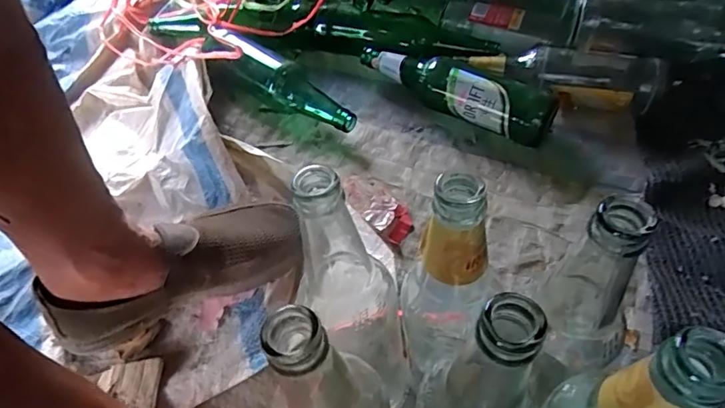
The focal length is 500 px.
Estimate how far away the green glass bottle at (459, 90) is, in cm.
64.9
